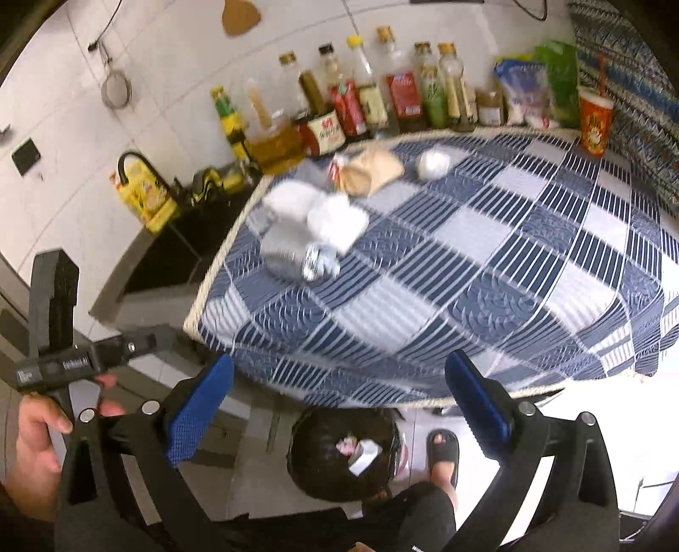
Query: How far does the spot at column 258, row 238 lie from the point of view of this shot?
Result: The camera is 41.0 cm from the spot at column 258, row 238.
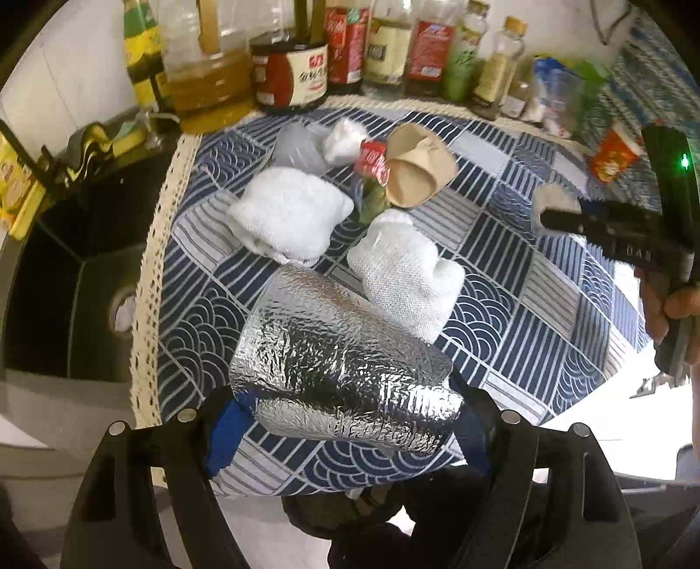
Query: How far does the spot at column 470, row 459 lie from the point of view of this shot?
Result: The camera is 6.9 cm from the spot at column 470, row 459.
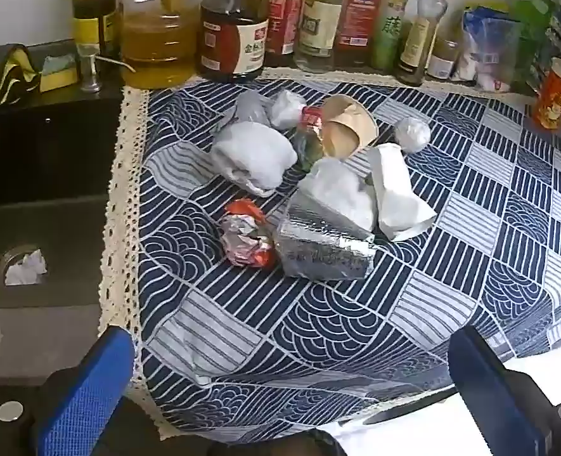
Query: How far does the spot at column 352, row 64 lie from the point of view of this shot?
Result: The camera is 63.5 cm from the spot at column 352, row 64.
